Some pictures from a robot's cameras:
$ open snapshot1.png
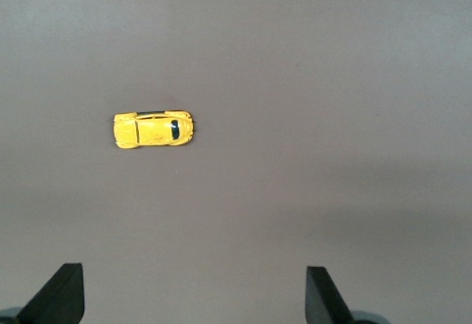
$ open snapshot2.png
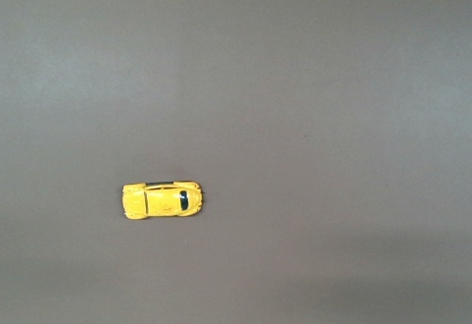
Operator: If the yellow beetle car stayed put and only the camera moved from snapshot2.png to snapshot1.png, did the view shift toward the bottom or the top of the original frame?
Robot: the bottom
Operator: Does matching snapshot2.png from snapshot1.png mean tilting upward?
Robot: yes
